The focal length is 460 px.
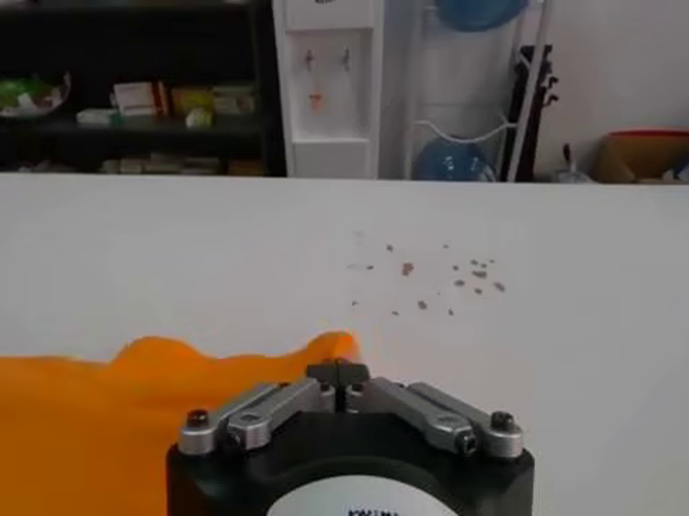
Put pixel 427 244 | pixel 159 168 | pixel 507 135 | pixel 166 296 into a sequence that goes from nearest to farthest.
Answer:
1. pixel 166 296
2. pixel 427 244
3. pixel 507 135
4. pixel 159 168

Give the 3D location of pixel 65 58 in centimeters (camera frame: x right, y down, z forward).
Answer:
(-106.2, -76.0, 166.5)

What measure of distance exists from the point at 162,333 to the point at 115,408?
2.53 inches

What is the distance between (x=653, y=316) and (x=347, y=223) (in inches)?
9.52

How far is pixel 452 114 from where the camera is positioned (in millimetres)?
1754

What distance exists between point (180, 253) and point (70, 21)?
1.696m

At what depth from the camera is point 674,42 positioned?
157.6 centimetres

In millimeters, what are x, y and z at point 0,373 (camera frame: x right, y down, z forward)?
(-226, 76, 284)

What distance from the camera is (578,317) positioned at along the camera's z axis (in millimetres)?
326

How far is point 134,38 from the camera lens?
1.610 m

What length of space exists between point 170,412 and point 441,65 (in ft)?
5.436

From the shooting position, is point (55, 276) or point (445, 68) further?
point (445, 68)

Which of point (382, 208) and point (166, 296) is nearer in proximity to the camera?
point (166, 296)

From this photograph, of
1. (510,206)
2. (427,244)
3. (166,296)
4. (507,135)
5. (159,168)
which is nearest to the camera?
(166,296)

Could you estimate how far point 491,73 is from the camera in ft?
5.455

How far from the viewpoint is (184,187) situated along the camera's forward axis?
1.603 feet

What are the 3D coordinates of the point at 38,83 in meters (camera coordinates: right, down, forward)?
(-1.163, -0.663, 1.657)

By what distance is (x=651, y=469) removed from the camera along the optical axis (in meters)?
0.240

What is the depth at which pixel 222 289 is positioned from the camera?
352 mm

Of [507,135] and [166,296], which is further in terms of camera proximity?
[507,135]

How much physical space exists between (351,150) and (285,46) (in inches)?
14.31

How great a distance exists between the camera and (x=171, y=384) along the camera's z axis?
0.276m

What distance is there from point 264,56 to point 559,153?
3.799ft
